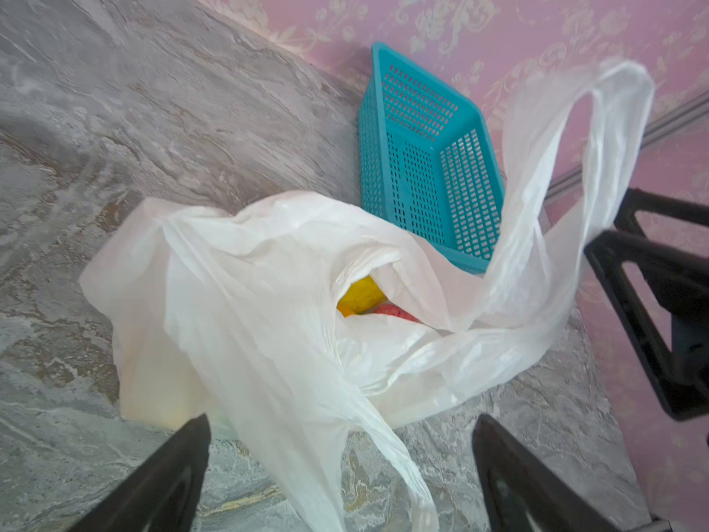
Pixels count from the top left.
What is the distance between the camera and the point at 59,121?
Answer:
~11.4in
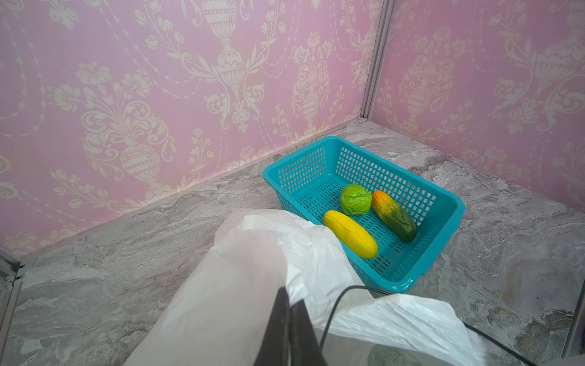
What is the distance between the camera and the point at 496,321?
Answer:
~13.5in
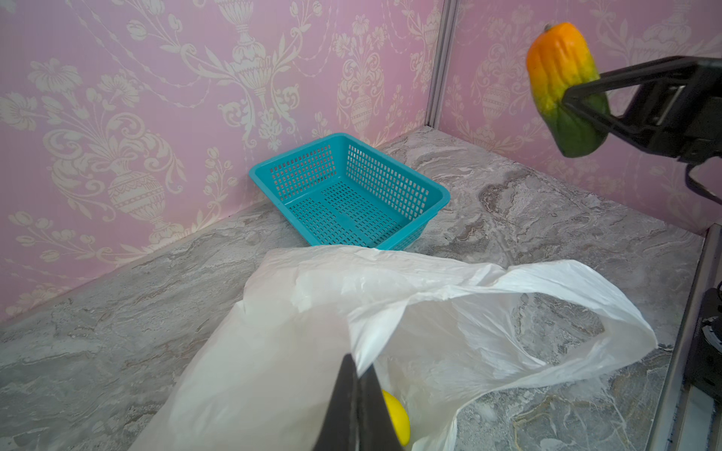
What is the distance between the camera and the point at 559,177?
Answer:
~28.4in
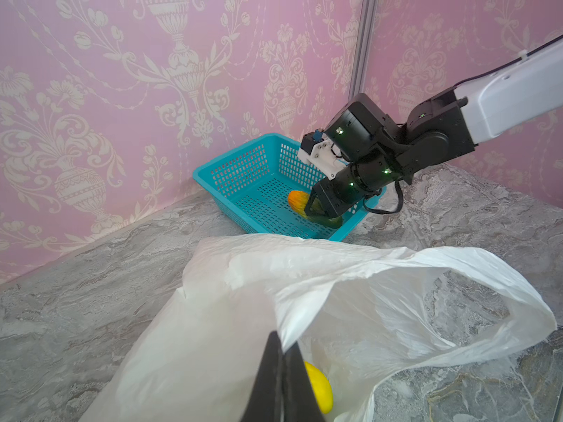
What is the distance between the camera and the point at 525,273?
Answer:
~17.3in
